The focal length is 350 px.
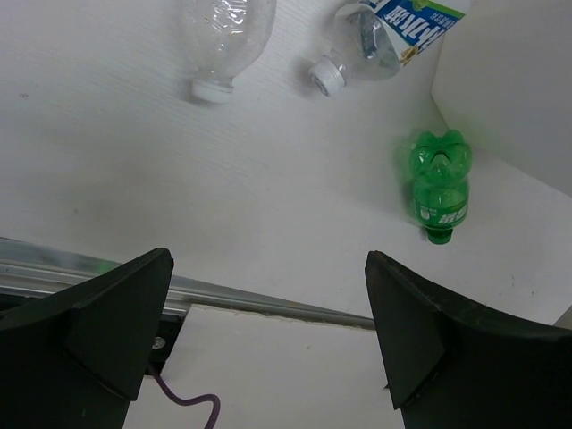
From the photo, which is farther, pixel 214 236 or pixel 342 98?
pixel 214 236

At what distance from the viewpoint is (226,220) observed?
379 mm

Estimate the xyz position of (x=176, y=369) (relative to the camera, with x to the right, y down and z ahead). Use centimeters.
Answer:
(-13.5, 20.0, 46.0)

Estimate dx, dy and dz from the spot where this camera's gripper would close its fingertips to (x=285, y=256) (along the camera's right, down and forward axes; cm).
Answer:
(1.3, 2.9, 27.7)

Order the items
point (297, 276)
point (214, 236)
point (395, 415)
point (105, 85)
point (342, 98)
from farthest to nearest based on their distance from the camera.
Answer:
point (395, 415)
point (297, 276)
point (214, 236)
point (342, 98)
point (105, 85)

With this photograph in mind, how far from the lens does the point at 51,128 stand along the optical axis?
28.8 cm

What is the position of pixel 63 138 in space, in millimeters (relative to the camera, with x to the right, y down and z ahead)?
(-183, -67, 295)

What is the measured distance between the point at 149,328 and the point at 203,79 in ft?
0.67

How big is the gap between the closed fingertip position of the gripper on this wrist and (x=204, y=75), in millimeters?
185

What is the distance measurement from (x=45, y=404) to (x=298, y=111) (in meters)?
0.31

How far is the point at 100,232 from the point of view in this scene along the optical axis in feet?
1.13

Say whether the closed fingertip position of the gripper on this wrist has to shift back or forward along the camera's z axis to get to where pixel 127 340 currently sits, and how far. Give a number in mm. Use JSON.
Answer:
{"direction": "back", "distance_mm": 40}

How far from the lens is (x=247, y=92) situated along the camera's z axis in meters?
0.32

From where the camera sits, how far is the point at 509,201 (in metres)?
0.50

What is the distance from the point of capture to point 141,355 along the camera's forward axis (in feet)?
0.39

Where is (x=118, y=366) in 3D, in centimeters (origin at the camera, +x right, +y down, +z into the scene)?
(-4.8, 4.4, 10.3)

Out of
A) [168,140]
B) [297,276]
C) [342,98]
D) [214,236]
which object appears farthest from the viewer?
[297,276]

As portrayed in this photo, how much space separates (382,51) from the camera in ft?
0.92

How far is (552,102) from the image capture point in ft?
0.83

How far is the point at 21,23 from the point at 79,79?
47 millimetres

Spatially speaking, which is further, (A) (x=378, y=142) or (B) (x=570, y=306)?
(B) (x=570, y=306)

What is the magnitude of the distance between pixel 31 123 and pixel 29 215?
86mm

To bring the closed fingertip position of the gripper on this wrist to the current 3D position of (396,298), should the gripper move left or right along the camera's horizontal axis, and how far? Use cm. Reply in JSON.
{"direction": "right", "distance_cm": 4.3}

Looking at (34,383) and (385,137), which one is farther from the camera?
(385,137)

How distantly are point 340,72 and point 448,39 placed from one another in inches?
5.73

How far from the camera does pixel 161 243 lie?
0.37m

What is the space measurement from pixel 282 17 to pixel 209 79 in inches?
3.65
